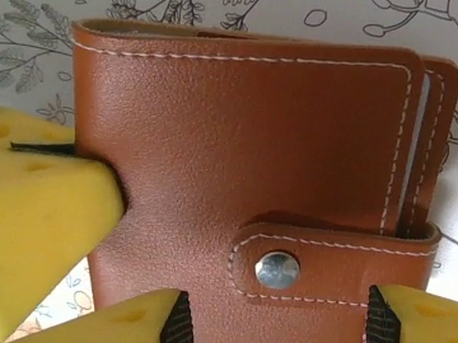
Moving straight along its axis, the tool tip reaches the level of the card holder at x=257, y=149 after 0.022m.
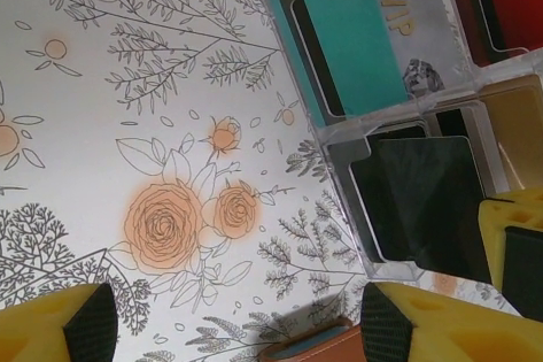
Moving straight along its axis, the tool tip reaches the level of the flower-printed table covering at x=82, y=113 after 0.101m.
